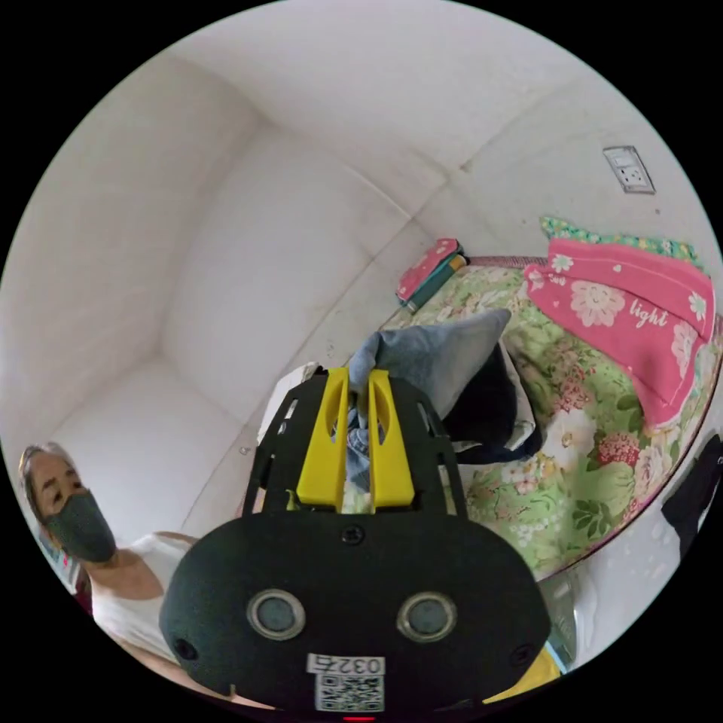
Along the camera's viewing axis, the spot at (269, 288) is 48.9in out.
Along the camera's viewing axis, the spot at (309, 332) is 52.7in out.
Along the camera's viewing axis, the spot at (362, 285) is 47.1in out.
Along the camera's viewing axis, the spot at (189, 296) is 50.9in out.
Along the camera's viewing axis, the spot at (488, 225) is 21.1in out.
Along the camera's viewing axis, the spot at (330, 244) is 43.9in out.
